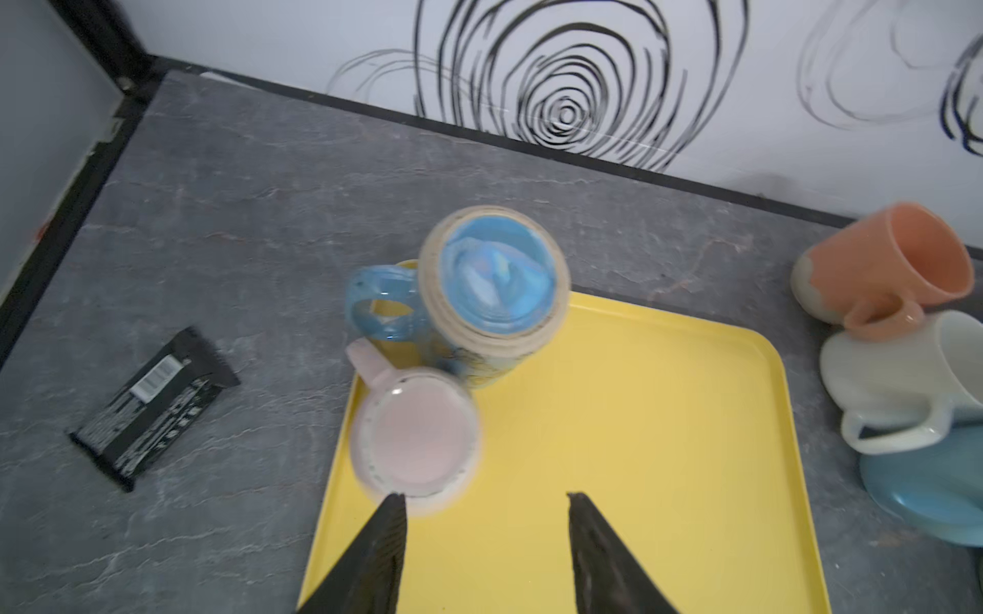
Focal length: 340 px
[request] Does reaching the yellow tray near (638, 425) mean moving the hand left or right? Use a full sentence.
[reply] To reach the yellow tray near (638, 425), the hand has to go right.
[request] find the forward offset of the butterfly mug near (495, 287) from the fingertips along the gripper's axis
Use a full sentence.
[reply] The butterfly mug near (495, 287) lies ahead of the gripper tips, along the gripper axis, by 102 mm.
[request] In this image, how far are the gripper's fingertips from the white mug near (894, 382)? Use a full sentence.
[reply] The distance from the fingertips to the white mug near (894, 382) is 401 mm.
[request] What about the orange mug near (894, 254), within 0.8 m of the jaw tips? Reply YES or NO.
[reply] YES.
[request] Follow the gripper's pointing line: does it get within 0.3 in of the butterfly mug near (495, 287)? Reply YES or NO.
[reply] NO.
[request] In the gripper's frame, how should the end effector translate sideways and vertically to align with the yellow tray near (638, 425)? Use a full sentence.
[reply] The in-plane displacement from the gripper axis to the yellow tray near (638, 425) amounts to 130 mm to the right and 122 mm down.
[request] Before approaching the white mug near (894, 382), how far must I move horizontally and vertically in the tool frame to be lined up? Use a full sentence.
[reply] To line the gripper up with the white mug near (894, 382) in its own frame, it should move 350 mm to the right and 93 mm down.
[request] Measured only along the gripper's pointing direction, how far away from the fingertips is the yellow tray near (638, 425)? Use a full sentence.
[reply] The along-axis distance from the fingertips to the yellow tray near (638, 425) works out to 156 mm.
